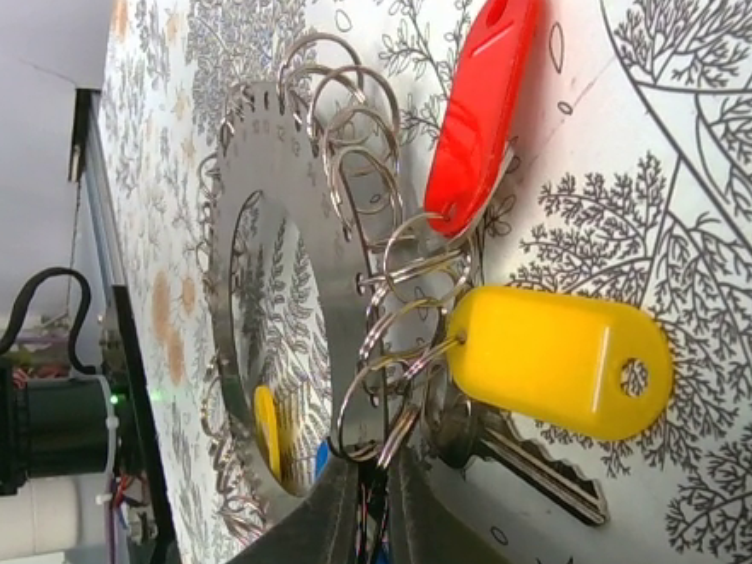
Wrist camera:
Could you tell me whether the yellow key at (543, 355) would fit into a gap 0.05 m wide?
Yes
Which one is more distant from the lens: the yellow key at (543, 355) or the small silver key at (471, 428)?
The small silver key
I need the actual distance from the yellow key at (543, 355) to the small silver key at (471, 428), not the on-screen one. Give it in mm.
Roughly 30 mm
